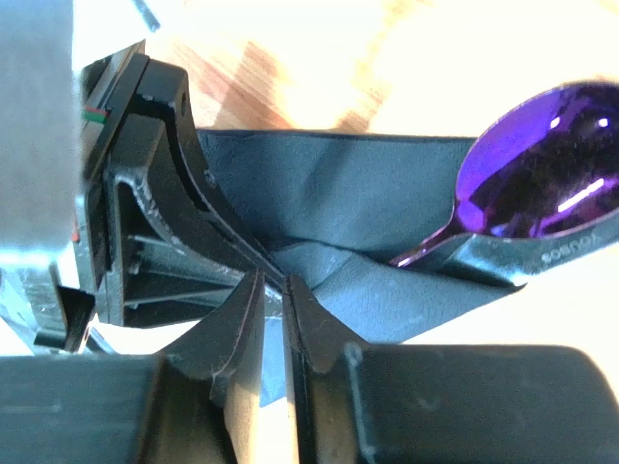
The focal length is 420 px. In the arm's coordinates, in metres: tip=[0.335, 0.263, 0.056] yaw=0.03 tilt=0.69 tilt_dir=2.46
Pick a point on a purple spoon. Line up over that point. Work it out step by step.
Purple spoon: at (566, 160)
Where the gripper would land: (322, 234)
Offset right in the picture: about 0.077 m
Offset up in the picture: about 0.049 m
Picture right, in the arm's axes = (cos(yaw), sin(yaw)) = (cos(0.03), sin(0.03)) = (1.000, 0.030)
Picture up, in the arm's axes = (-sin(yaw), cos(yaw)) = (-0.030, 1.000)
Move = offset right * picture right + offset up * picture up = 0.077 * (1.000, 0.030) + 0.049 * (-0.030, 1.000) = (0.076, 0.051) m
New position = tip + move = (0.335, 0.263) + (0.076, 0.051) = (0.411, 0.314) m
Distance to move = sqrt(0.076^2 + 0.051^2) = 0.092 m
Already lined up (within 0.02 m)? 0.092 >= 0.02, so no
